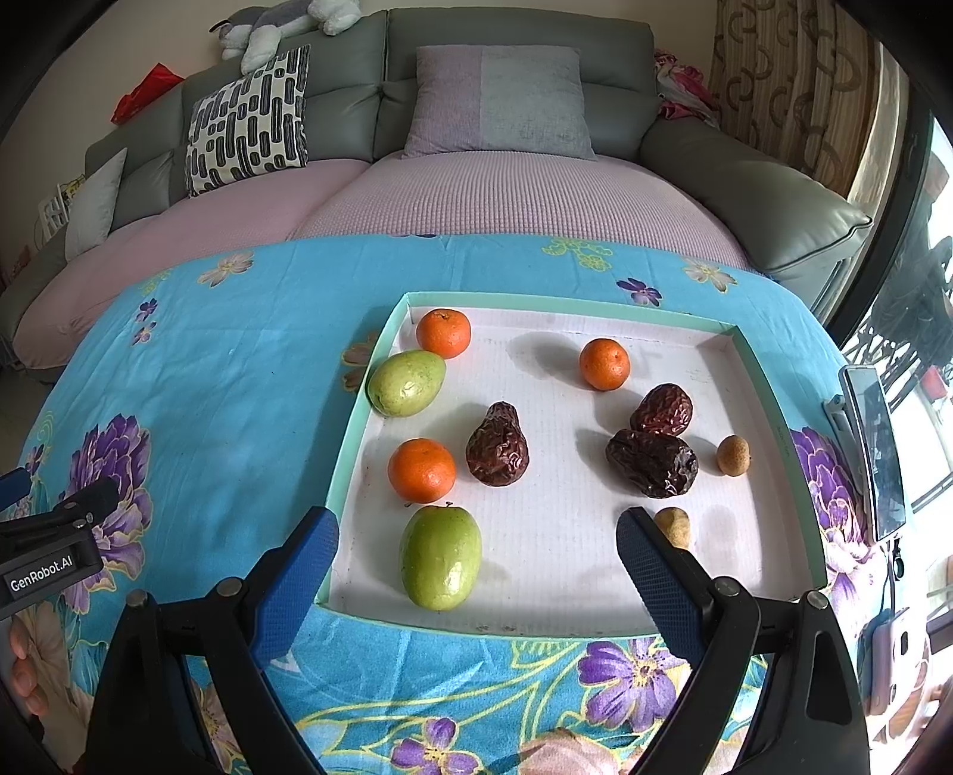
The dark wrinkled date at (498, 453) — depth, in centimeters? 18.2 cm.
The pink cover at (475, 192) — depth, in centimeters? 46.1 cm.
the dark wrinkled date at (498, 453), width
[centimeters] 3.2 cm.
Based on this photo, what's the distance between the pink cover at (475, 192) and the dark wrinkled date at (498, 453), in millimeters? 437 mm.
